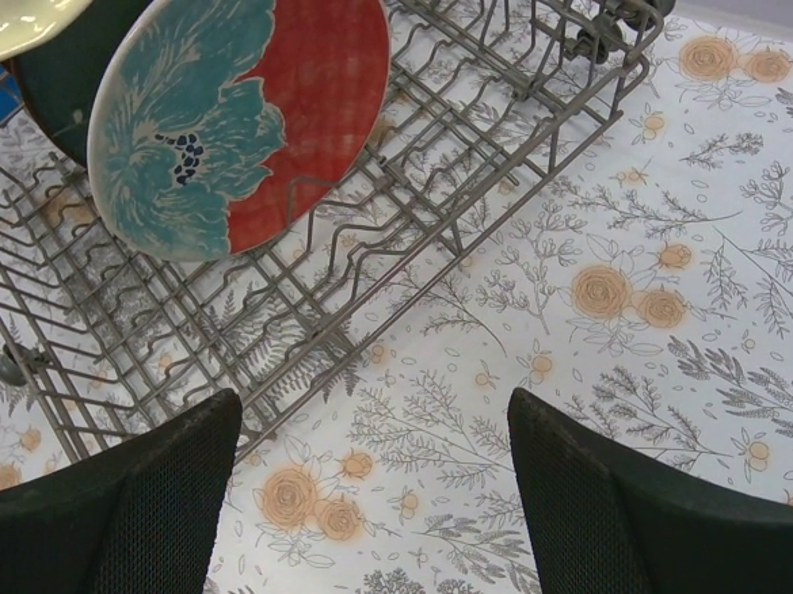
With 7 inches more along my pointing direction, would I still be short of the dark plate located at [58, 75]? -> yes
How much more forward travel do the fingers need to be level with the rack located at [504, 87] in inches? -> 13.5
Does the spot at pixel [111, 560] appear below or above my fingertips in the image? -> below
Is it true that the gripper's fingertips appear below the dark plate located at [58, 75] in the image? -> yes
